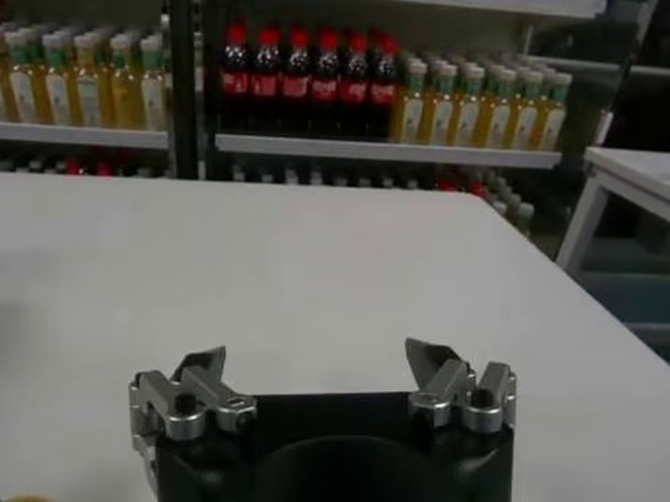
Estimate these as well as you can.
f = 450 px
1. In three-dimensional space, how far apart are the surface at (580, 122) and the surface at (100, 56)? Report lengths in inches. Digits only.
45.3
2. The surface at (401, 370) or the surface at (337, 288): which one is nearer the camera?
surface at (401, 370)
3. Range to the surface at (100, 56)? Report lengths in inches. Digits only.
39.5
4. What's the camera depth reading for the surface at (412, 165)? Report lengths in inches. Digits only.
53.9
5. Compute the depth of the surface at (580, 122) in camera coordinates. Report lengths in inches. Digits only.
44.9
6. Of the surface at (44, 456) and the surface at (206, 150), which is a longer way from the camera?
surface at (206, 150)
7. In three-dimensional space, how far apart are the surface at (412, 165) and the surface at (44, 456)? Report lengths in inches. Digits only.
49.1
